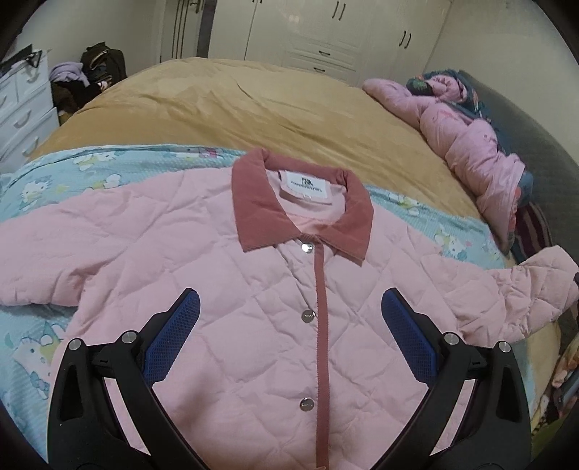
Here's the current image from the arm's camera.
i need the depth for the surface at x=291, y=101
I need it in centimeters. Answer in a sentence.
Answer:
The range from the camera to the surface at x=291, y=101 is 69.8 centimeters.
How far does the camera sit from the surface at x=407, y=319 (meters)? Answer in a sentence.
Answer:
The range from the camera to the surface at x=407, y=319 is 0.080 meters.
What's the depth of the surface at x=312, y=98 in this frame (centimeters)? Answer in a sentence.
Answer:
Along the camera's viewing axis, the surface at x=312, y=98 is 79.4 centimeters out.
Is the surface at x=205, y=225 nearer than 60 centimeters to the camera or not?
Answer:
yes
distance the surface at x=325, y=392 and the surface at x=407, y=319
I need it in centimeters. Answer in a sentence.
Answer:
The actual distance between the surface at x=325, y=392 and the surface at x=407, y=319 is close to 15.8 centimeters.
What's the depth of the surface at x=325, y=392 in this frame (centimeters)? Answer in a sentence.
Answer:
Seen from the camera, the surface at x=325, y=392 lies at a depth of 17.6 centimeters.
